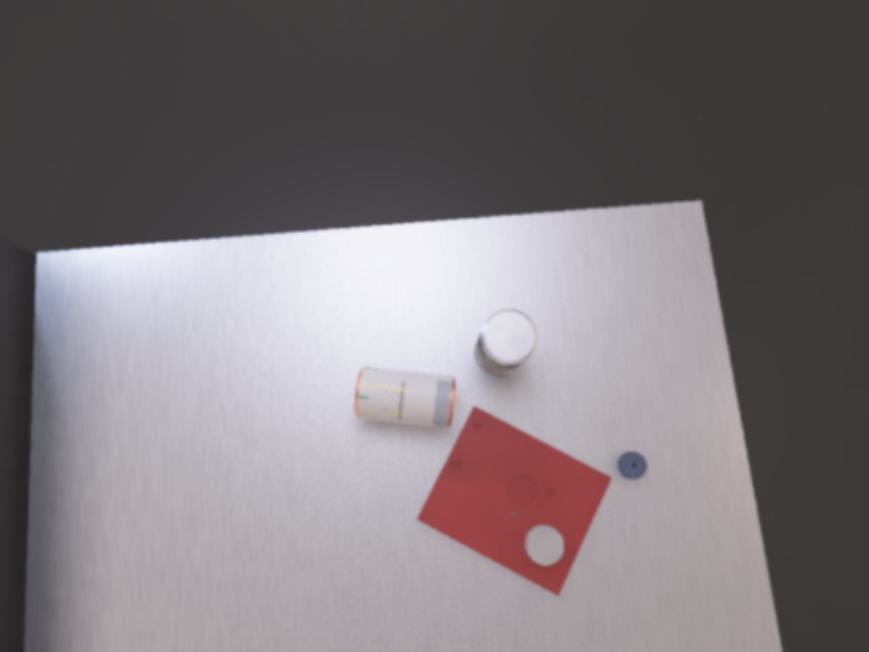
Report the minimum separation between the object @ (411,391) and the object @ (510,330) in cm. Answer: 3.8 centimetres
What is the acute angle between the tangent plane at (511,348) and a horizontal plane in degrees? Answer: 0°
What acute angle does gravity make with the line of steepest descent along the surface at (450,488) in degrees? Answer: 90°
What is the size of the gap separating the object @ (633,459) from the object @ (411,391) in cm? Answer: 22.2 centimetres
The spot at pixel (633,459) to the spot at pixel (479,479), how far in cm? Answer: 19.9 centimetres
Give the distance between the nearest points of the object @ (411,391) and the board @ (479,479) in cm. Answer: 1.9 centimetres
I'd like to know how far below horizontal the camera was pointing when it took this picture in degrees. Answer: 78°
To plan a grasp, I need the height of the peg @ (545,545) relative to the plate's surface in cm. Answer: 1.7 centimetres
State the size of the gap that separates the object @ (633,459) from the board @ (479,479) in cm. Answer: 1.3 centimetres
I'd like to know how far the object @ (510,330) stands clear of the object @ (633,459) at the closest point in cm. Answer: 17.4 centimetres
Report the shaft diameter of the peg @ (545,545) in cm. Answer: 4.6 centimetres
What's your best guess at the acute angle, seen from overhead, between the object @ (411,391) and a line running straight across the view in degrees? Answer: 6°
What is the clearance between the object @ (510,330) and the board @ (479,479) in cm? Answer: 4.6 centimetres
